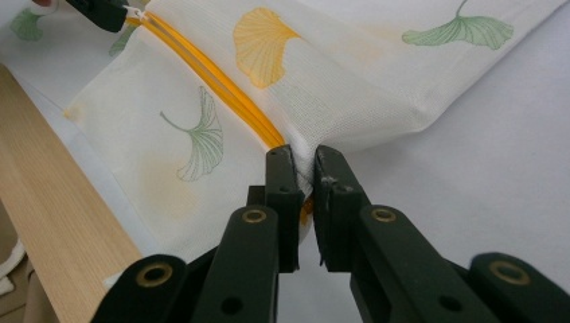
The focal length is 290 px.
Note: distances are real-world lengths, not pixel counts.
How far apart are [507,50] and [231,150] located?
6.63 inches

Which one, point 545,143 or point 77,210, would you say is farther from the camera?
point 77,210

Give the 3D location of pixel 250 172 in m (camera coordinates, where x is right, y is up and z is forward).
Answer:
(-0.019, -0.007, 0.167)

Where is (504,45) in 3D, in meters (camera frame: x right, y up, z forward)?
(0.126, 0.067, 0.166)

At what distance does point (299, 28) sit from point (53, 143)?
8.80 inches

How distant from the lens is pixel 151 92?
0.693 ft

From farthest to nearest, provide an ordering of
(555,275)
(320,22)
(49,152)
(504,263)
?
(49,152) → (320,22) → (555,275) → (504,263)

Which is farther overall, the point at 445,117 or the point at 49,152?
the point at 49,152

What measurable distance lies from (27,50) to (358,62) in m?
0.31

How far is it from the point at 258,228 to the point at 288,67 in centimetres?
9.0

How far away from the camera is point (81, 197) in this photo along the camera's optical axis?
21.9 centimetres

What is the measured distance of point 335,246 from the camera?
7.9 cm

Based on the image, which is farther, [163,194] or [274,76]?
[163,194]

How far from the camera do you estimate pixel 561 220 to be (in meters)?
0.13

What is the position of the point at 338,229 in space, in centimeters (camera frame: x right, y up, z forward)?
(1.4, -1.8, 7.8)

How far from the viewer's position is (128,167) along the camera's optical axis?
0.20 metres

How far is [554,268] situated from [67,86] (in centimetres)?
33.8

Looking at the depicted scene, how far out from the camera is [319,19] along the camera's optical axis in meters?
0.21

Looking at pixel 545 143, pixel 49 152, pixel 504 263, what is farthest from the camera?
pixel 49 152

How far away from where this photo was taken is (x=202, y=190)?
0.573 ft

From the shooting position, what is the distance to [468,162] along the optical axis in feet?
0.48

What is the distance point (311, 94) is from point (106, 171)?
0.16 meters

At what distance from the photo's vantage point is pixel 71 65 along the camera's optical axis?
0.25 meters
